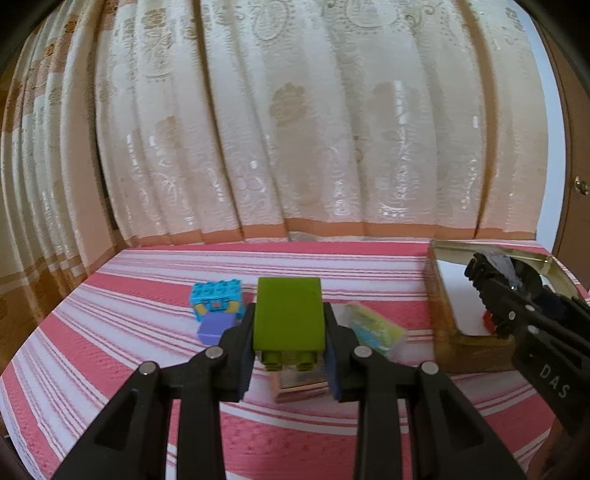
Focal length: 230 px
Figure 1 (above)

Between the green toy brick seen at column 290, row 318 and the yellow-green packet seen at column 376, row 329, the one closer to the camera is the green toy brick.
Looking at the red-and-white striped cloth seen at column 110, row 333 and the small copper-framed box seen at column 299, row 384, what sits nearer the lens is the small copper-framed box.
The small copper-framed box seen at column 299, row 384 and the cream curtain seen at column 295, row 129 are 37.7 cm apart.
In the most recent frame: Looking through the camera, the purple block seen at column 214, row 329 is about 22.7 cm away.
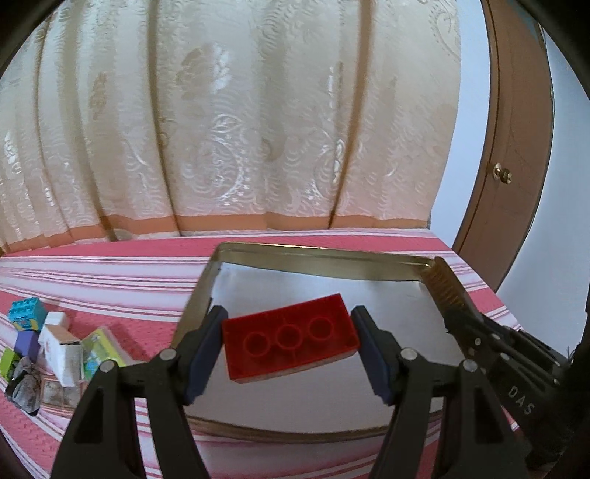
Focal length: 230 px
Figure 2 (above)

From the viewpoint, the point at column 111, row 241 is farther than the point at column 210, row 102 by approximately 9.2 cm.
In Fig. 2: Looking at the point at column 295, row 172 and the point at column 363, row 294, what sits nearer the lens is the point at column 363, row 294.
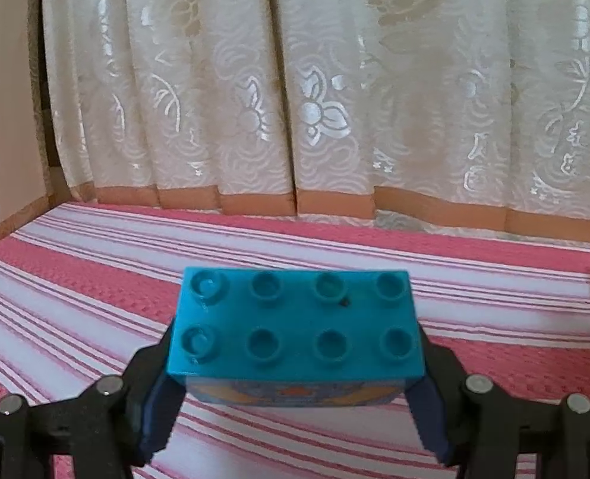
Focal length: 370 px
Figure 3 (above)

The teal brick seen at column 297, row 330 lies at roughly 8.6 cm from the camera.
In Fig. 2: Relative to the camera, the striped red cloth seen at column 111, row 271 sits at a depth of 26.2 cm.
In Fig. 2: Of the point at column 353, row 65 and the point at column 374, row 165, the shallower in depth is the point at column 353, row 65.
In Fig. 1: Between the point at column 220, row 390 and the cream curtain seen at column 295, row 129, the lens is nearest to the point at column 220, row 390.
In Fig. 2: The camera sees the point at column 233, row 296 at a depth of 24.6 cm.
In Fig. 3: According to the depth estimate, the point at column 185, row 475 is 15.2 cm from the camera.
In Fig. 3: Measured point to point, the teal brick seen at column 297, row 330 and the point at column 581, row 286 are 33.7 cm apart.
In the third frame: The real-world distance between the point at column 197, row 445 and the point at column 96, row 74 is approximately 44.6 cm.
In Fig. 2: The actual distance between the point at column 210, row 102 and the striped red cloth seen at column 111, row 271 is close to 28.5 cm.
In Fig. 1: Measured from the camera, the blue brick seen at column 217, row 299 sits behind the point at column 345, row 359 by 17.6 cm.
